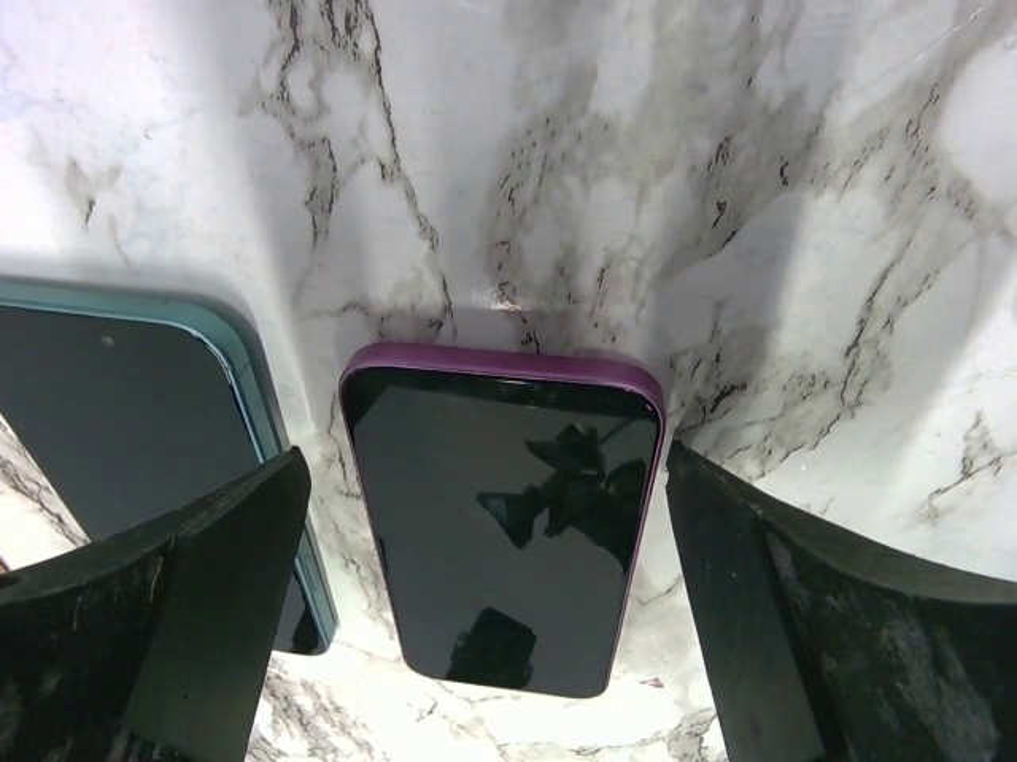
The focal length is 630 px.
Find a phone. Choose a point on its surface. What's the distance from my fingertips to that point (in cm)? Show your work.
Where the fingertips would meet: at (487, 467), depth ≈ 14.9 cm
Phone: at (506, 467), depth ≈ 14.6 cm
Forward = object depth − fingertip depth = 14.6 − 14.9 = -0.3 cm
Right of the fingertips ≈ 0.5 cm
Down from the fingertips ≈ 0.0 cm
Straight-line distance = √(forward² + right² + down²) = √((-0.3)² + 0.5² + 0.0²) = 0.6 cm
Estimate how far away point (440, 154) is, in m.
0.112
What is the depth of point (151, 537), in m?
0.095
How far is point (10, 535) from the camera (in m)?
0.214
